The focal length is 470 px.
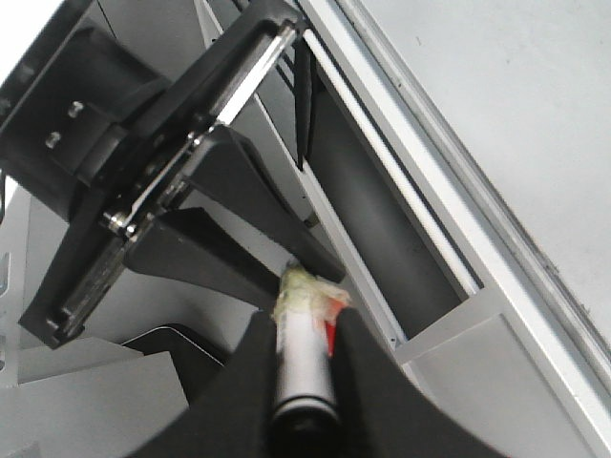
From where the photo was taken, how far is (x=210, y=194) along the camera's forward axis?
16.4 cm

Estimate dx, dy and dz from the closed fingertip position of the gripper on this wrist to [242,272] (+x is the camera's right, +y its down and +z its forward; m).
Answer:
(-0.025, -0.012, 0.053)

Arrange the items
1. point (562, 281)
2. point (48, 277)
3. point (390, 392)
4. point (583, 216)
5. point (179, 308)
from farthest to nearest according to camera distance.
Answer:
point (179, 308)
point (562, 281)
point (583, 216)
point (48, 277)
point (390, 392)

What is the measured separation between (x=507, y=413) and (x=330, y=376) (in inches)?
14.59

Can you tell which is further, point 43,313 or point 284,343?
point 43,313

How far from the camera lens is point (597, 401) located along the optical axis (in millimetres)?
271

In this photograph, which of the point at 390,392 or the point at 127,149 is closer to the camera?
the point at 390,392

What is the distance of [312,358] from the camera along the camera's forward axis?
0.10 metres

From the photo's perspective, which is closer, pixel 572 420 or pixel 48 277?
pixel 48 277

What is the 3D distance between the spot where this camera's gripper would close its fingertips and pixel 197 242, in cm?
6.8

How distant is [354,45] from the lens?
1.230 ft

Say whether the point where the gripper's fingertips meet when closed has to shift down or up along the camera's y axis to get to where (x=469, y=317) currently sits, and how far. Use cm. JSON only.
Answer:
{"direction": "down", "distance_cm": 4.5}

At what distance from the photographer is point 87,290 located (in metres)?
0.18

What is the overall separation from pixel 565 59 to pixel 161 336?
892 millimetres

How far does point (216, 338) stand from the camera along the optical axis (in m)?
1.06

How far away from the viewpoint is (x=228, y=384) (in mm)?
79

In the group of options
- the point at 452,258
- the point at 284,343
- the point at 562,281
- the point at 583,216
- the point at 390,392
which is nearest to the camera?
the point at 390,392

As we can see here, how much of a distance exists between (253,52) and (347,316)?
0.11 metres

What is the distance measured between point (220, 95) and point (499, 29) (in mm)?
133

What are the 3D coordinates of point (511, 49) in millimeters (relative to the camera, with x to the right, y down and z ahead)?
(91, -76, 212)

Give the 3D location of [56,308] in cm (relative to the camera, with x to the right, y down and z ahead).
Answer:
(-9.7, 3.4, 18.1)

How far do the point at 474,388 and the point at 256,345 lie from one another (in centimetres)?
41.5

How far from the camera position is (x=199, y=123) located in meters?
0.17

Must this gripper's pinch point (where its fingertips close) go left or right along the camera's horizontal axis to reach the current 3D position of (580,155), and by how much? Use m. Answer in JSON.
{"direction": "right", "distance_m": 0.115}

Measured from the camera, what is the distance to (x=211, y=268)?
16.8 cm

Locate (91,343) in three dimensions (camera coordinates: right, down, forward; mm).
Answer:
(-395, 225, 854)

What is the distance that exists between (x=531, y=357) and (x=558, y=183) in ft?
0.51
